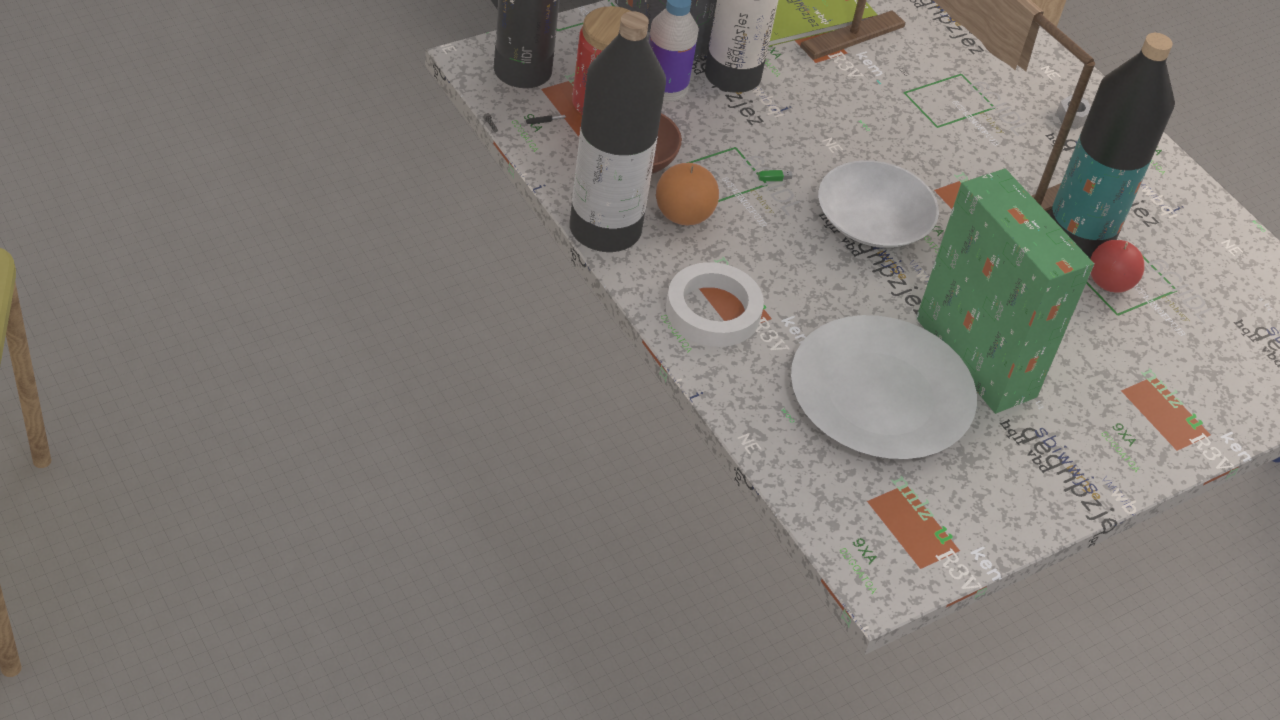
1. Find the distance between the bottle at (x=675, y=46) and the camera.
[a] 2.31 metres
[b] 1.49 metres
[a] 2.31 metres
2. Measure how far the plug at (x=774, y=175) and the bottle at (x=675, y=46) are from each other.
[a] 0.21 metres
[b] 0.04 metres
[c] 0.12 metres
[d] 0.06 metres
[a] 0.21 metres
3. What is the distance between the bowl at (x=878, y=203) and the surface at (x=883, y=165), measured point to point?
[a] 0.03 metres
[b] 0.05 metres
[b] 0.05 metres
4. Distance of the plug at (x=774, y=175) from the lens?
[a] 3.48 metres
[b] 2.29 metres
[b] 2.29 metres
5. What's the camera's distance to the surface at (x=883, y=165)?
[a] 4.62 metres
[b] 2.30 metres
[b] 2.30 metres
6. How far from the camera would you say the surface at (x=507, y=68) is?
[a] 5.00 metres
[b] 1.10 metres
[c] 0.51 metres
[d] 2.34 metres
[d] 2.34 metres
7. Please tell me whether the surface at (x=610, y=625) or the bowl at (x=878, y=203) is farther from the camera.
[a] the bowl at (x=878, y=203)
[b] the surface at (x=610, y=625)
[b] the surface at (x=610, y=625)
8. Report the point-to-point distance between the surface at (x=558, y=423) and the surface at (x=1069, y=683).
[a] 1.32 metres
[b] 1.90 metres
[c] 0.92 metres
[c] 0.92 metres
